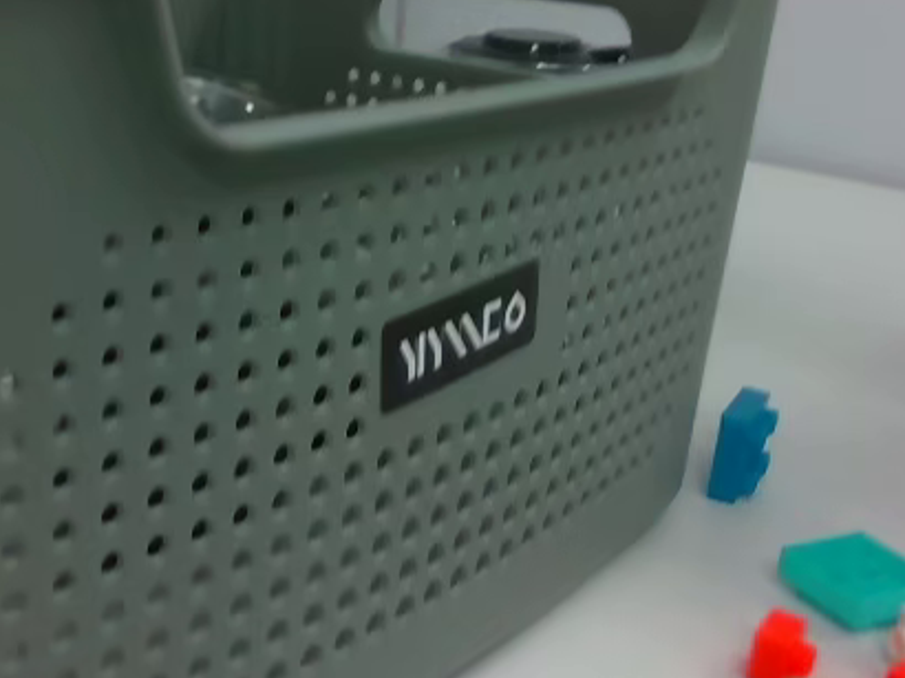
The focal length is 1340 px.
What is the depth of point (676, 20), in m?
0.437
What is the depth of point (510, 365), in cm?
32.0
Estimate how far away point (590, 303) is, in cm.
34.3
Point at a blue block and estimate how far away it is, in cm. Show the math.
Pixel: (740, 440)
Edges: (731, 502), (755, 389)
Span in the image = √((755 - 731)² + (502 - 389)²) = 116 px
True span ≈ 4.0 cm
Distance from the camera = focal length · true span / span in the image = 1340 · 4.0 / 116 = 46.2 cm
